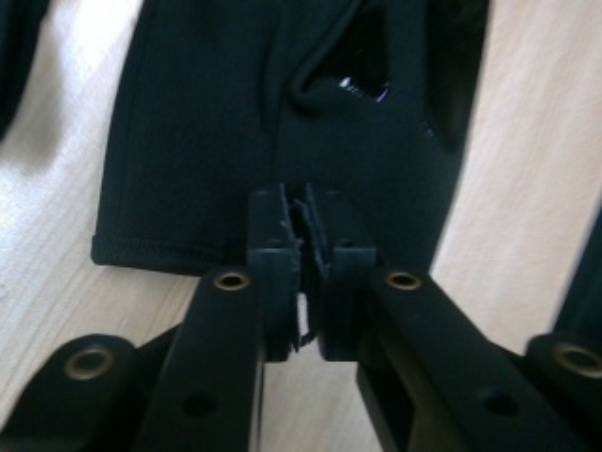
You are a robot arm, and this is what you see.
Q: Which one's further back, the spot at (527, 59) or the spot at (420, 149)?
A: The spot at (527, 59).
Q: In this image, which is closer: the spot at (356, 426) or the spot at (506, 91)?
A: The spot at (356, 426).
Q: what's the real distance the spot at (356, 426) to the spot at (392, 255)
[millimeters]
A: 52 mm.
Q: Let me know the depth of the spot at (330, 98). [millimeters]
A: 103 mm.
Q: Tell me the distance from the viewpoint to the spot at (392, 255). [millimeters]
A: 109 mm.
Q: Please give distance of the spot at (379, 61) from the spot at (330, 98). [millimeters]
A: 17 mm.
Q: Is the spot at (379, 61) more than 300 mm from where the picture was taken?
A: No.
